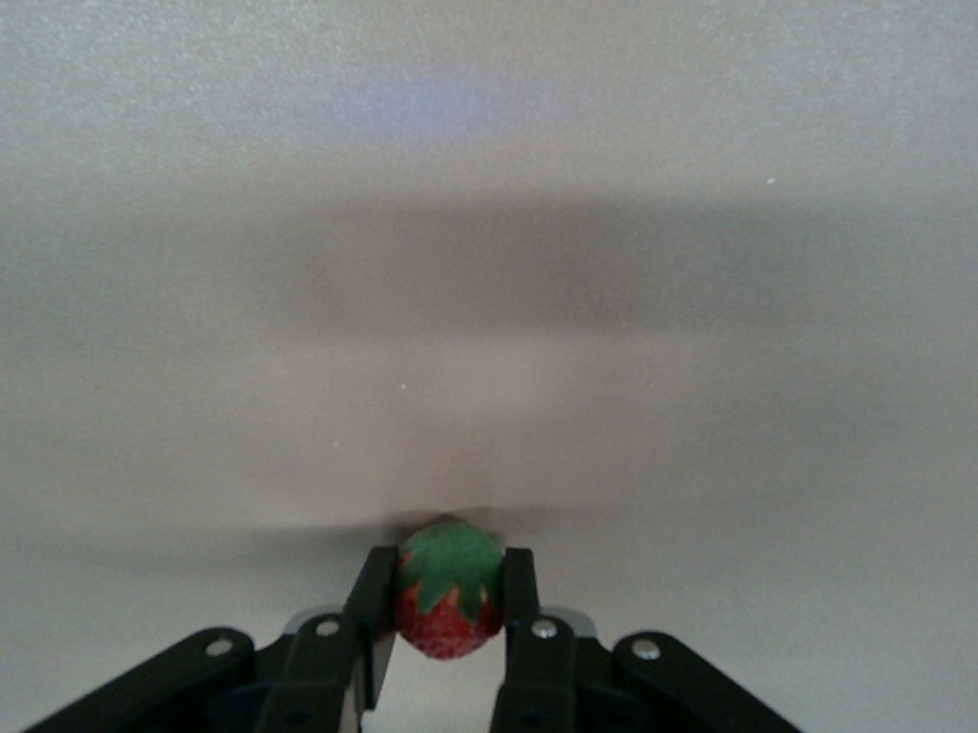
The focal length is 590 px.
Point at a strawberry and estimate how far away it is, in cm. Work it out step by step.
Pixel: (450, 564)
Edge pixels: (446, 659), (450, 520)
Apparent size = √((450 − 446)² + (659 − 520)²) = 139 px
Actual size ≈ 3.3 cm
Distance from the camera = focal length × actual size ÷ apparent size = 590 × 3.3 ÷ 139 = 14.0 cm
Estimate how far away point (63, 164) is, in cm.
12.4
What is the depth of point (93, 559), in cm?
15.5
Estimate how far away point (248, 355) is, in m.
0.140
